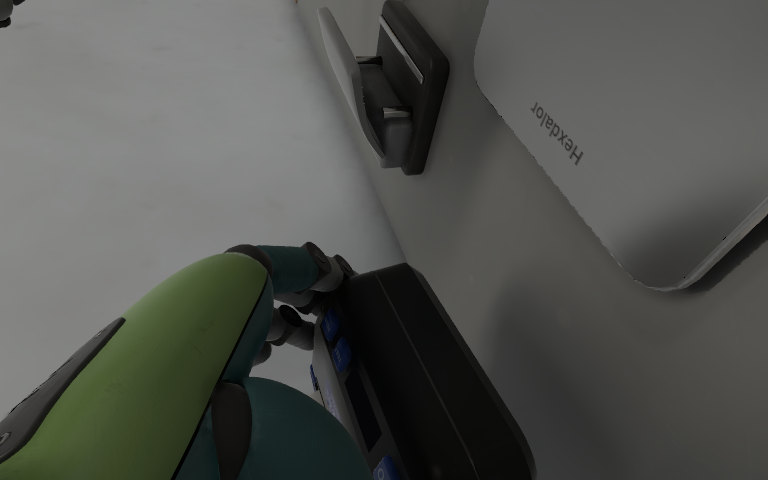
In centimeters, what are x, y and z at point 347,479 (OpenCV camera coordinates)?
(-0.8, 5.1, 9.8)

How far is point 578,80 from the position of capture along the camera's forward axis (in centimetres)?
18.8

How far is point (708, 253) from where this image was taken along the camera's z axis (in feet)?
0.48

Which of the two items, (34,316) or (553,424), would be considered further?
(34,316)

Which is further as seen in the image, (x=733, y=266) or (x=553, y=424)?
(x=553, y=424)

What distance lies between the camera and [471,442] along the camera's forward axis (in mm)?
142

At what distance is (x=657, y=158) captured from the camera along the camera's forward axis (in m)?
0.16

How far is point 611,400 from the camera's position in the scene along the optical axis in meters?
0.22

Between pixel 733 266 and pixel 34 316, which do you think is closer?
pixel 733 266

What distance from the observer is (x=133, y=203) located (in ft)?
1.52

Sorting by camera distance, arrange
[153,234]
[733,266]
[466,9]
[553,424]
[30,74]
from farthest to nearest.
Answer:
1. [30,74]
2. [153,234]
3. [466,9]
4. [553,424]
5. [733,266]

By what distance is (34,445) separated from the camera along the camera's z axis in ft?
0.23

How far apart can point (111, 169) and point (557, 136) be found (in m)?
0.47

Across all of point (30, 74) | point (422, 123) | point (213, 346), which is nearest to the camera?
point (213, 346)

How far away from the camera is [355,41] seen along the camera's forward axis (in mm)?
527

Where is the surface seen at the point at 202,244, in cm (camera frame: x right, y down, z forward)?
(-17.3, 0.4, 44.0)

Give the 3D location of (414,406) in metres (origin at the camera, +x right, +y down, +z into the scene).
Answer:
(0.010, 0.055, 0.152)

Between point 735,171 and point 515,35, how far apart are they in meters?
0.12

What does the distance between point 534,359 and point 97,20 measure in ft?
2.58

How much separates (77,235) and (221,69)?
13.21 inches

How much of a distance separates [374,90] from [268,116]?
0.26 meters

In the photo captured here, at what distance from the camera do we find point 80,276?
0.40m

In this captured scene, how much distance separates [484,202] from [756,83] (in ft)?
0.60
